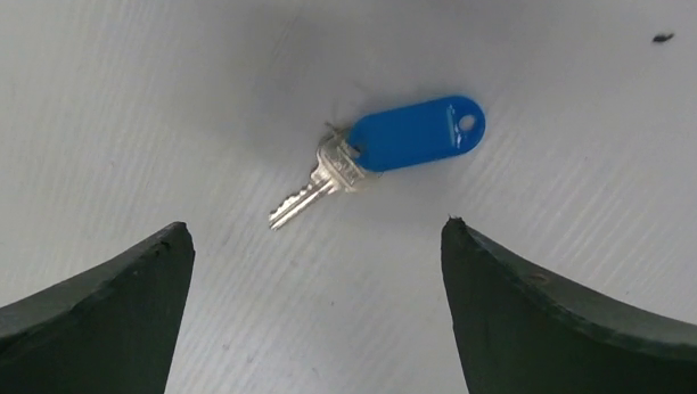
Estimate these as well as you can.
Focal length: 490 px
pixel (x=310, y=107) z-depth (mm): 175
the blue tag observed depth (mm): 172
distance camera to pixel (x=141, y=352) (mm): 107
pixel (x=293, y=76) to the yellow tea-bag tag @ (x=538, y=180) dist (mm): no yellow tea-bag tag in this image
